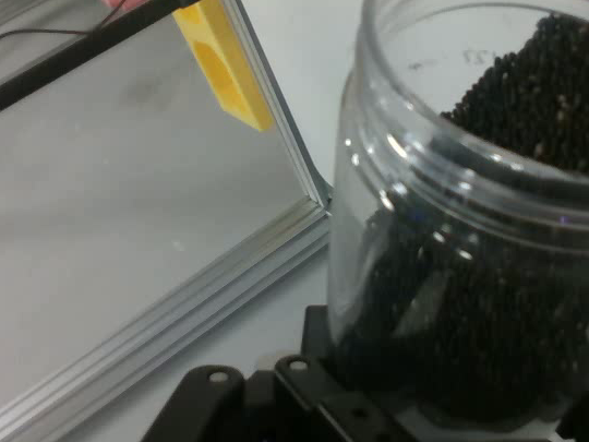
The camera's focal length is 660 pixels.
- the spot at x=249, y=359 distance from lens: 89.4cm
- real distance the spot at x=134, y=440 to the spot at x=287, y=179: 52.9cm
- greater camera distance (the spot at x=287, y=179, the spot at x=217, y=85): The spot at x=287, y=179
